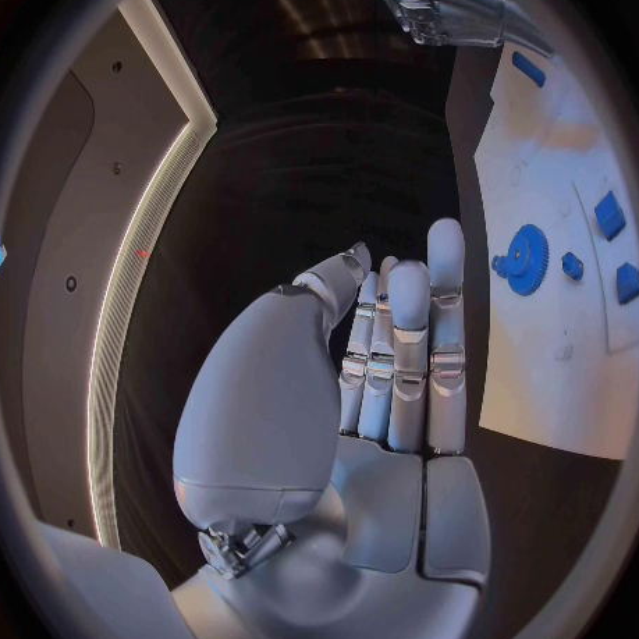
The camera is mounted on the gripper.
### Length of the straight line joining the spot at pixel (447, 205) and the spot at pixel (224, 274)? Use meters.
Around 0.984 meters, point to point.

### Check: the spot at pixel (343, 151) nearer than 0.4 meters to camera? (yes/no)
no

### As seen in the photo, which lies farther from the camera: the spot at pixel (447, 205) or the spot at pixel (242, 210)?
My answer is the spot at pixel (242, 210).

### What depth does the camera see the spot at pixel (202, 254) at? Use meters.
0.835 meters from the camera.

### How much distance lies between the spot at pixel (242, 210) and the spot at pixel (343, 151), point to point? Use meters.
Just about 0.533 meters.

